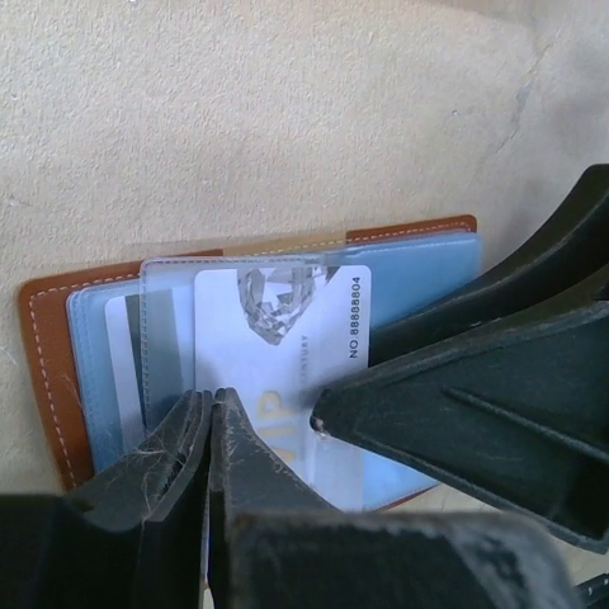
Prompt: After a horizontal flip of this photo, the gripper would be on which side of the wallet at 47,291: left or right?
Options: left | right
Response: left

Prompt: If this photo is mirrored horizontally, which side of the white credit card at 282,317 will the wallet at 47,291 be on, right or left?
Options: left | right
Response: right

